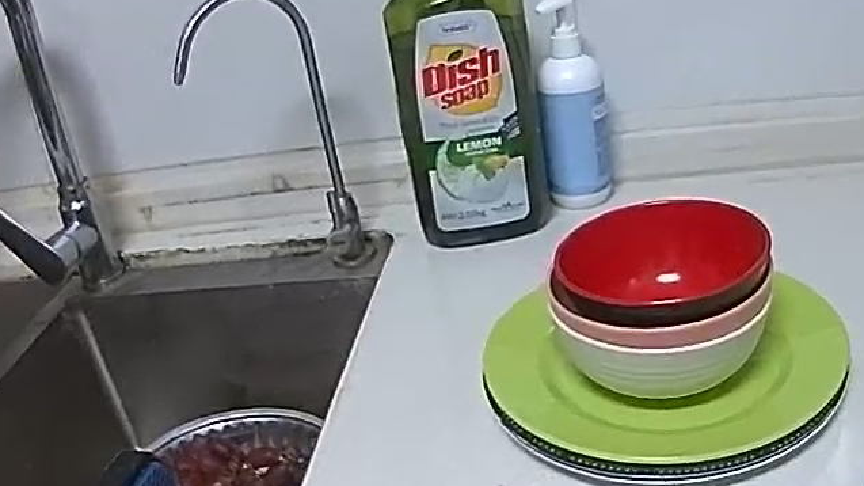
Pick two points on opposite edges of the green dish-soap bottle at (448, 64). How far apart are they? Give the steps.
True span ≈ 10.8 cm
Endpoints: (392, 72), (528, 53)
Span in the image = √((528 - 392)² + (72 - 53)²) = 137 px
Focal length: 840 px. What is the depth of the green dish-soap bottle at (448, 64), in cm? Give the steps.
Distance = focal length · true span / span in the image = 840 · 10.8 / 137 = 66.2 cm
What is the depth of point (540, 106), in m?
0.707
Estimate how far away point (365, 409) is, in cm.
51.2
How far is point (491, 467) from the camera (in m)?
0.448
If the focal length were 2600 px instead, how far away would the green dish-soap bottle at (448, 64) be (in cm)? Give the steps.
Distance = focal length · true span / span in the image = 2600 · 10.8 / 137 = 205.0 cm
